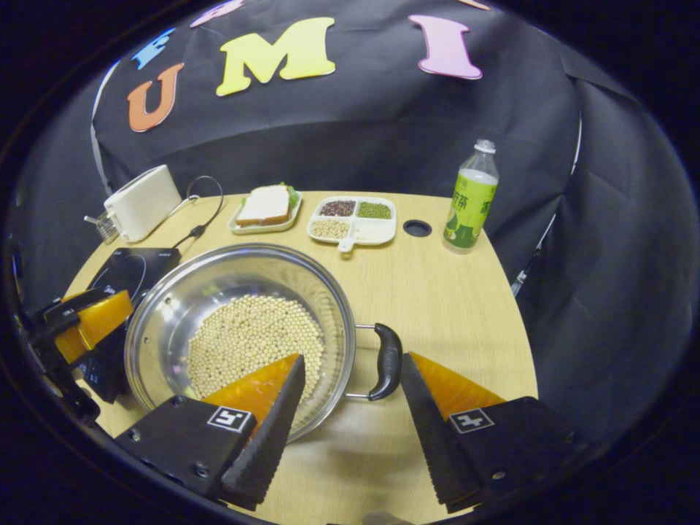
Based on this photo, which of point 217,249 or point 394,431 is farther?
point 217,249

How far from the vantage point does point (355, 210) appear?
460mm

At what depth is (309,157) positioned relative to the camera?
600 millimetres

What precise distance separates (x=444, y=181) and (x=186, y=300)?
0.69 meters

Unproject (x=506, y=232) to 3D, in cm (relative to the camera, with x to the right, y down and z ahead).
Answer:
(53.6, -12.2, 67.2)

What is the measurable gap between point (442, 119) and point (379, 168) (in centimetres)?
24.5

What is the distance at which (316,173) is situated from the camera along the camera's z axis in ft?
2.09

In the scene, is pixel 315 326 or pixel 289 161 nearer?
pixel 315 326

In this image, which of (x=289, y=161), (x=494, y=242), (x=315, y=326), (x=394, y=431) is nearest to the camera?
(x=394, y=431)

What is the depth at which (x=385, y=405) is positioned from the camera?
19.8 centimetres

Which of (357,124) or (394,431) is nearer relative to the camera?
(394,431)

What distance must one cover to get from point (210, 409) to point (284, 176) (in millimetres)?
705

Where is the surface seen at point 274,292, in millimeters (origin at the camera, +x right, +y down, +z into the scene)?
(-100, 44, 298)

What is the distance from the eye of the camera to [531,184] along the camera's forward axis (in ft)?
1.73

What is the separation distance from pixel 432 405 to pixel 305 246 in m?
0.36

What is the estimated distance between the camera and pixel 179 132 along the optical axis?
49.1cm

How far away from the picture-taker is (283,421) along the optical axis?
0.263 ft

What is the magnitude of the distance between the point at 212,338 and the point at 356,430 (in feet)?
0.71

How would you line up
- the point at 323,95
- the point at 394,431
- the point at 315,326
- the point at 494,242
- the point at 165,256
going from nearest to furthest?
1. the point at 394,431
2. the point at 315,326
3. the point at 165,256
4. the point at 323,95
5. the point at 494,242

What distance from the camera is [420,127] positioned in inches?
19.91

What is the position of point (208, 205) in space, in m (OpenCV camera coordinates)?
(-0.400, -0.186, 0.562)

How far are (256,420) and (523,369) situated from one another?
0.29m

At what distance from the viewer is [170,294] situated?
24.2cm
